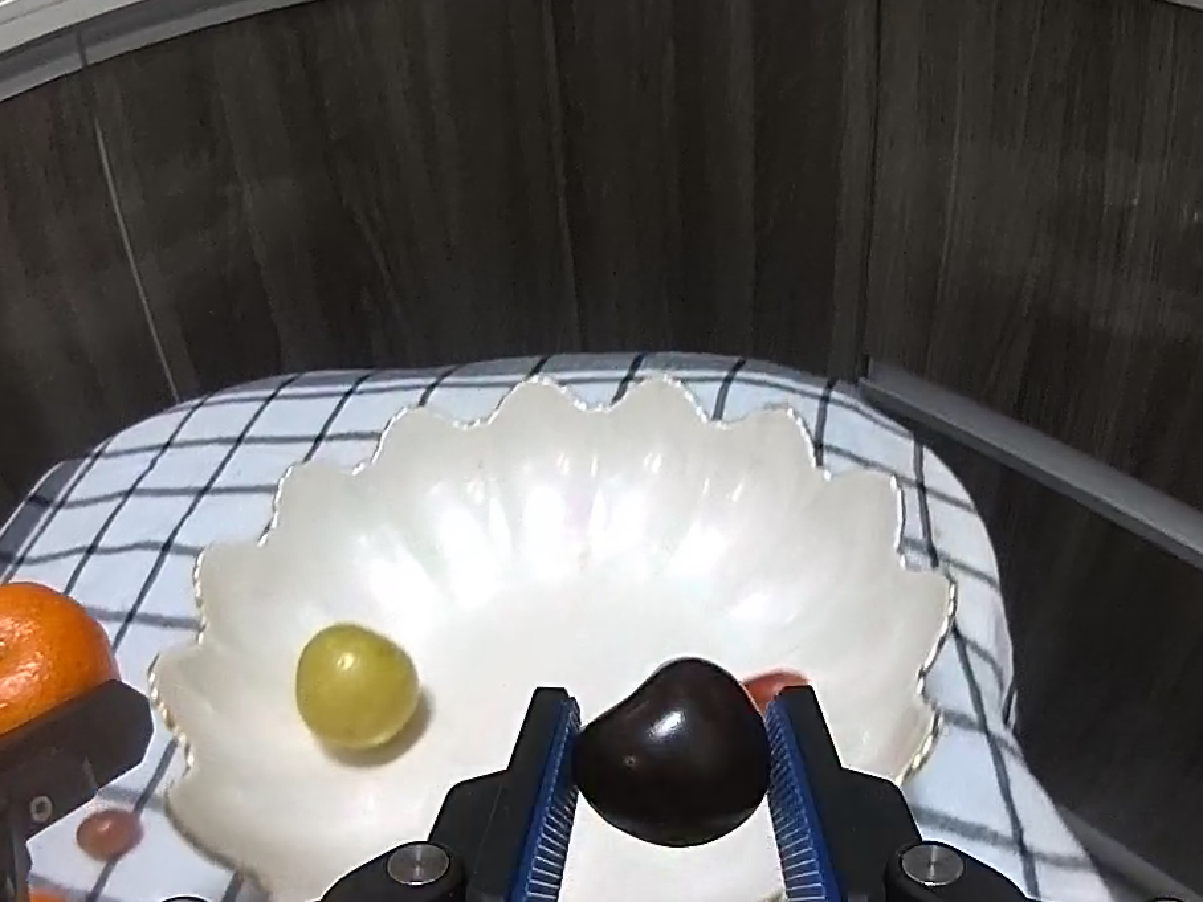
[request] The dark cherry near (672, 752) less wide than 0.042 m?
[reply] yep
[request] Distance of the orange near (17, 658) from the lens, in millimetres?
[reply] Maybe 118 mm.
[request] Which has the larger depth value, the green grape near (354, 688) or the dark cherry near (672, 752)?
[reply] The more distant is the green grape.
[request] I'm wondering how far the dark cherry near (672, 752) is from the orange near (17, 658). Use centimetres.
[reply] Best guess: 12.7 cm.
